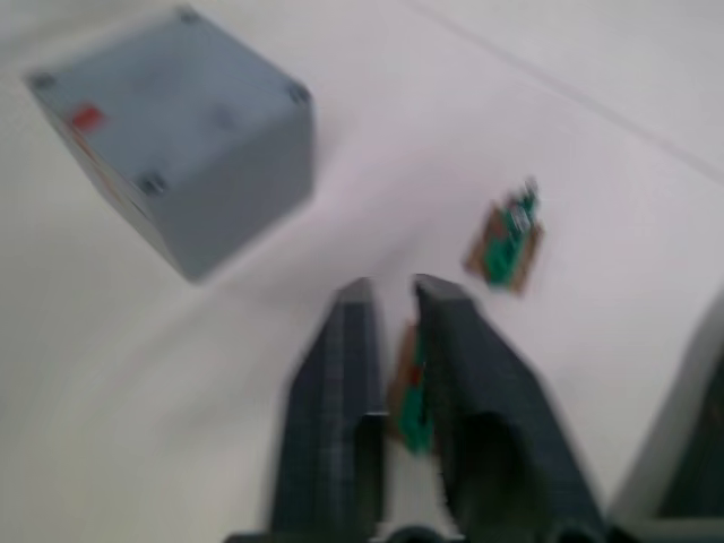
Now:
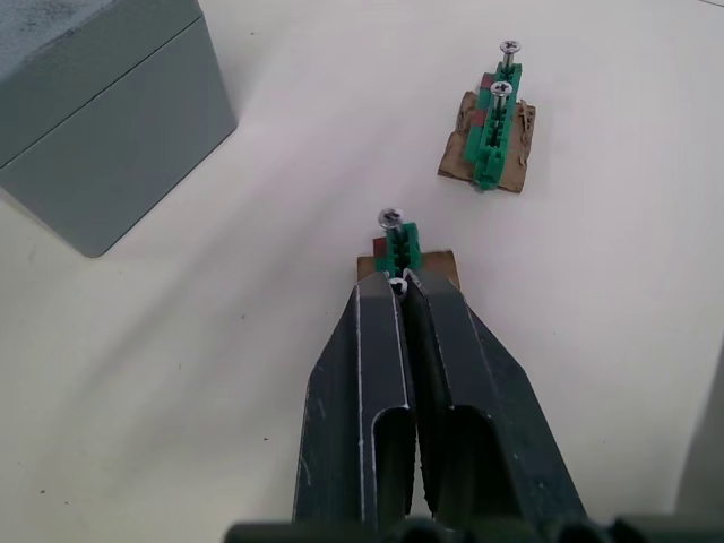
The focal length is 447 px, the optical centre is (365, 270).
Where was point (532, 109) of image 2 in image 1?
[541, 231]
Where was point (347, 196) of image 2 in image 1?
[391, 270]
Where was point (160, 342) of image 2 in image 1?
[238, 358]
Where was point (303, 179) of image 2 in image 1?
[359, 250]
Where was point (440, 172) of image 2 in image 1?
[463, 264]
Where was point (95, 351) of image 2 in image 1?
[189, 356]
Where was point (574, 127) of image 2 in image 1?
[570, 248]
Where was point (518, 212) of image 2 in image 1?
[517, 309]
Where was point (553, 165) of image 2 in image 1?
[549, 276]
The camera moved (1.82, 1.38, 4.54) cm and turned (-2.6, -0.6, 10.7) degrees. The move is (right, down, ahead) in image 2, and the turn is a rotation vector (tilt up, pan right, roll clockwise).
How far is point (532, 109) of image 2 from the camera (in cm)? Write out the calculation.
Same point in image 1: (541, 231)
Lens distortion: small
Without the rotation = (541, 231) rotated by (2.6, 0.6, -10.7) degrees = (535, 178)
Shift in y = 178 - 109 = 69 px
Pixels from centre = 178 - 270 = -92 px
Depth = (focal length * move down - pixels from centre * move ahead) / shift = (447 * 1.38 - (-92) * 4.54) / 69 = (616.86 - (-417.68)) / 69 = 1034.54 / 69 = 15.0 cm
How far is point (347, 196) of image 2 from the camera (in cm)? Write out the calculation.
Same point in image 1: (391, 270)
Lens distortion: small
Without the rotation = (391, 270) rotated by (2.6, 0.6, -10.7) degrees = (393, 245)
Shift in y = 245 - 196 = 49 px
Pixels from centre = 245 - 270 = -25 px
Depth = (focal length * move down - pixels from centre * move ahead) / shift = (447 * 1.38 - (-25) * 4.54) / 49 = (616.86 - (-113.5)) / 49 = 730.36 / 49 = 14.9 cm
